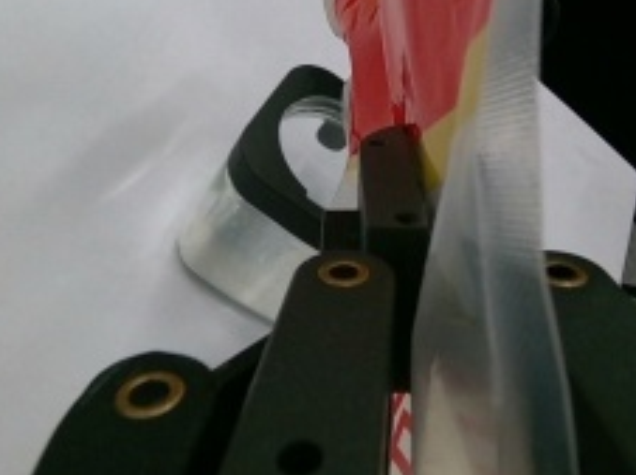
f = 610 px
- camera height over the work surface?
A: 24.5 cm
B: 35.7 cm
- A
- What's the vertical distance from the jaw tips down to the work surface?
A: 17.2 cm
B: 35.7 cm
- A
